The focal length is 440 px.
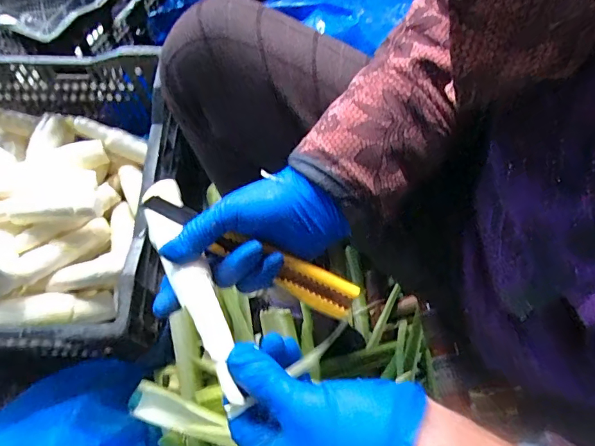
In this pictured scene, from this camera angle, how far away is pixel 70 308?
1.989 ft

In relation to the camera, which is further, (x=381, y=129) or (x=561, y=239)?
(x=381, y=129)

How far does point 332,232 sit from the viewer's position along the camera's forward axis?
0.343 meters

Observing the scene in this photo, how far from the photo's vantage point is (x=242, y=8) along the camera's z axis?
39.1 centimetres

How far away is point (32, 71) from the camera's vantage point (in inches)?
24.61

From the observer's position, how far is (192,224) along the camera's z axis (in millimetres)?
326

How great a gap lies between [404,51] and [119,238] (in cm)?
45.7

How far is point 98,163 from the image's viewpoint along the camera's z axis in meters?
0.663

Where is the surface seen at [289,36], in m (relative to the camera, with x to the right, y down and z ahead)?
(-0.007, -0.169, 0.399)

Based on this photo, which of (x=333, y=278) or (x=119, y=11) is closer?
(x=333, y=278)

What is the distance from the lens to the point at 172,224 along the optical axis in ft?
1.186

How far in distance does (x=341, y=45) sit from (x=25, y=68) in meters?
0.468

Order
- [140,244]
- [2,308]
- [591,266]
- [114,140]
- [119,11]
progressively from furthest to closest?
[119,11]
[114,140]
[2,308]
[140,244]
[591,266]

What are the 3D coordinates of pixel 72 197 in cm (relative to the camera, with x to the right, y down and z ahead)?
(-29.9, -3.4, 59.2)

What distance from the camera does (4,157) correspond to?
643 mm

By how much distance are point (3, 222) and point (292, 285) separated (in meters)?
0.470

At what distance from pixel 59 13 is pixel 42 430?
874mm

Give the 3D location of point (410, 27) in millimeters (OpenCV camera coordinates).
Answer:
(89, -154, 347)

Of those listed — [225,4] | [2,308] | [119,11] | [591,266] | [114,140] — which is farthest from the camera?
[119,11]

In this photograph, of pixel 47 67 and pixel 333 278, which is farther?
pixel 47 67

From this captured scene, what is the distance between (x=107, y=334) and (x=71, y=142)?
0.337m

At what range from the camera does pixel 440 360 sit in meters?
0.462

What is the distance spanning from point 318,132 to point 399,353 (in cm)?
38.8
